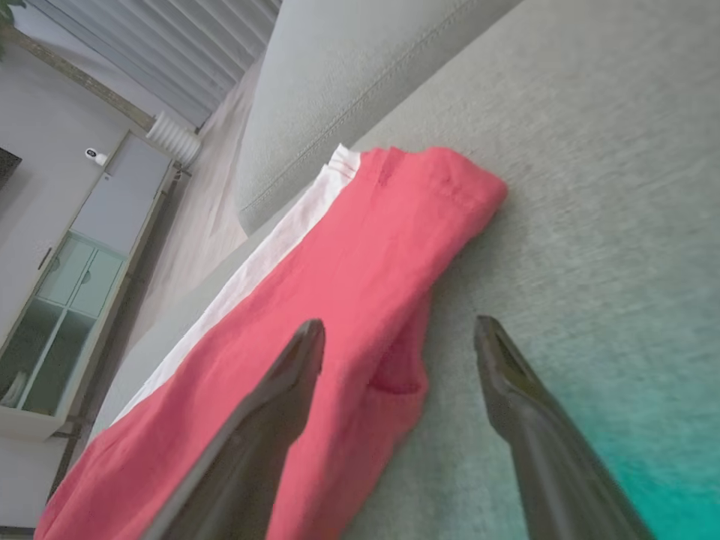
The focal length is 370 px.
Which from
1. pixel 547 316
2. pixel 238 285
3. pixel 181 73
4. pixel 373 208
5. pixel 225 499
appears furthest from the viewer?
pixel 181 73

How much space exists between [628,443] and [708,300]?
38 millimetres

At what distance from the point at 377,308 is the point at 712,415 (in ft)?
0.299

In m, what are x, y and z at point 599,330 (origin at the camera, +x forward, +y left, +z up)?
(0.090, -0.063, -0.016)

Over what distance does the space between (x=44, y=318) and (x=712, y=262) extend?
2.505m

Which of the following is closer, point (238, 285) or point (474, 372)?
point (474, 372)

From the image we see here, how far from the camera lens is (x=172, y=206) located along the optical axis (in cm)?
298.6

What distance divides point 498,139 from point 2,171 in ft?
10.162

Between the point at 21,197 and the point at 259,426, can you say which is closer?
the point at 259,426

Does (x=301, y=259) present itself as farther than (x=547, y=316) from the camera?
Yes

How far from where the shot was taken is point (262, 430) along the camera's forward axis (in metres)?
0.072

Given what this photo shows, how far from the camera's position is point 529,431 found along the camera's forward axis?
0.067 metres

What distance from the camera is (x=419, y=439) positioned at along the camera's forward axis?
11.4cm

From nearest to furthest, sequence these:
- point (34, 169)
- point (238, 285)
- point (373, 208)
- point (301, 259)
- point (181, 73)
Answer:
point (373, 208)
point (301, 259)
point (238, 285)
point (34, 169)
point (181, 73)

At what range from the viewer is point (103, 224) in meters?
2.347

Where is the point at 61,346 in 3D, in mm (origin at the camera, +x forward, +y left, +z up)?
(1935, 1502, -390)

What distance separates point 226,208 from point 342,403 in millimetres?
1959

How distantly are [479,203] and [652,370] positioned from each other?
0.238ft

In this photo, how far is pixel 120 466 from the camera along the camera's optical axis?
18.2cm

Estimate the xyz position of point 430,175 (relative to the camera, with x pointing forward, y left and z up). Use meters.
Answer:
(0.146, -0.028, 0.037)

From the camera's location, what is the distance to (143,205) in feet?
8.564

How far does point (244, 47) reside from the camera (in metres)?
3.425

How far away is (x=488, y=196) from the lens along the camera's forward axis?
12.8 cm
